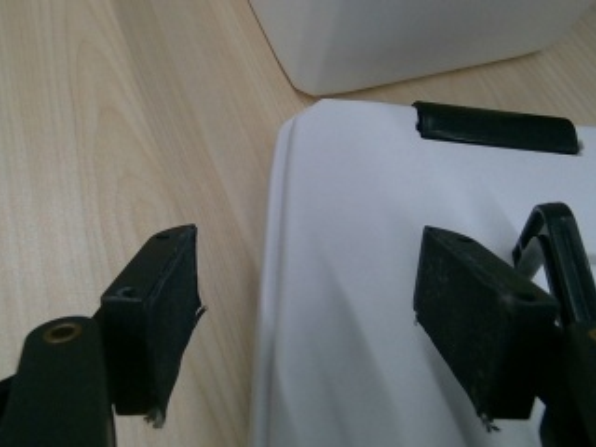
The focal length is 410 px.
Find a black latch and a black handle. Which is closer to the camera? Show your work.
Black latch: pixel (492, 129), depth ≈ 16.2 cm
Black handle: pixel (559, 252), depth ≈ 8.3 cm
Comparison: 8.3 < 16.2
Answer: black handle
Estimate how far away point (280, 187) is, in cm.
15.5
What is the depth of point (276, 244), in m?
0.143
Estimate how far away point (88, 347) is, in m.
0.062
